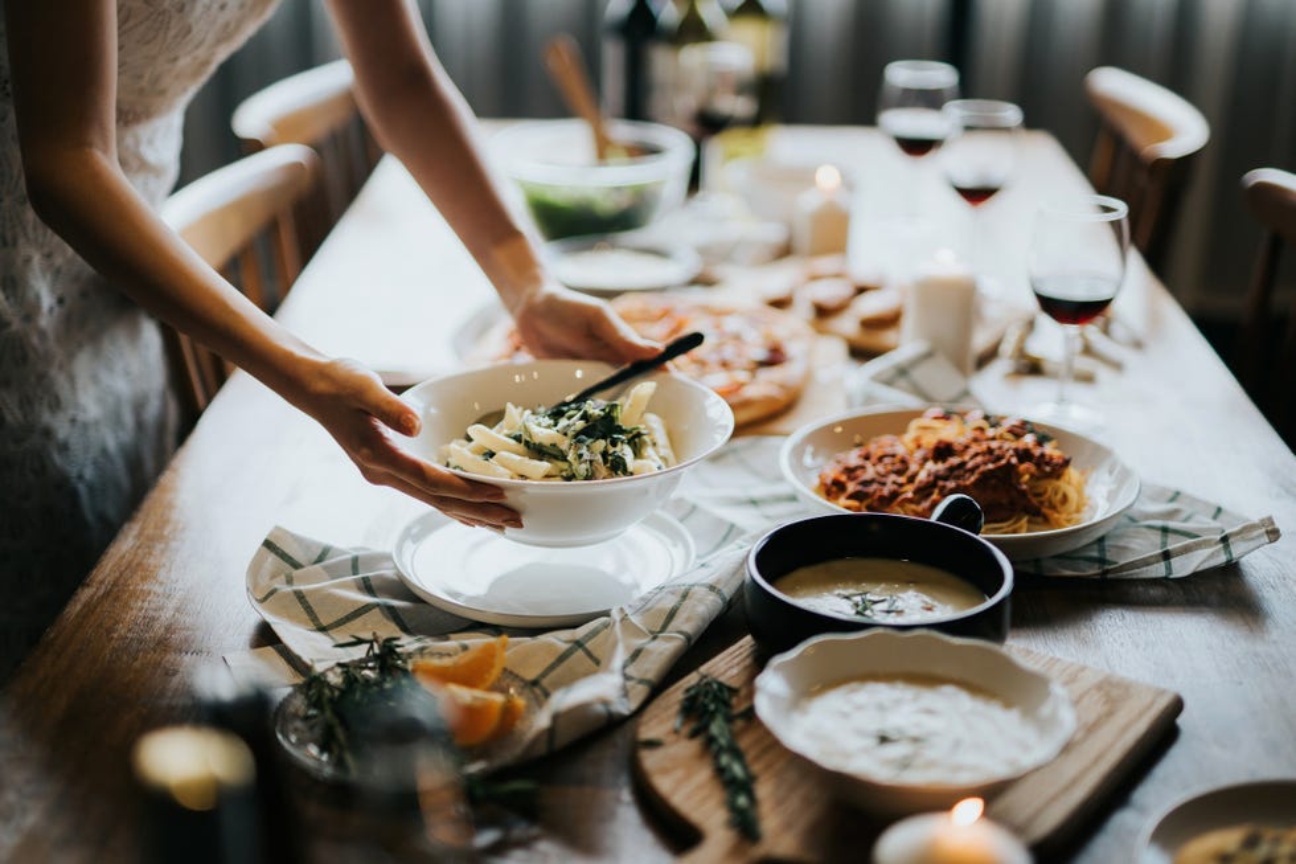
Report the point-to-point distance between the plate of spaghetti at (966, 461) and the penne pasta at (569, 442). Answer in m. Number only. -> 0.28
Distance of the checkered napkin at (538, 660) from the lens (m)? Number only. -> 1.23
From the viewpoint of this shot, is the plate of spaghetti at (966, 461) under 2 metres away? -> Yep.
Of the black bowl of soup at (876, 578) and the wine glass at (1077, 282), is the latter farther from the camera? -> Yep.
The penne pasta at (569, 442) — depth (m)? Number only. -> 1.34
Please compute the straight-line distance between the checkered napkin at (538, 660) and the black bowl of soup at (876, 578). Answer in m. Number only. -> 0.22
